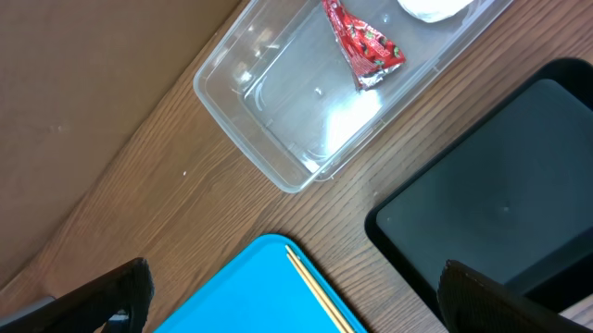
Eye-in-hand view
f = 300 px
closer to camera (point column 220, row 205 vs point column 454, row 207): point column 454, row 207
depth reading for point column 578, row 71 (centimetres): 32
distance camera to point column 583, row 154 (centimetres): 32
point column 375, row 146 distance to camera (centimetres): 39
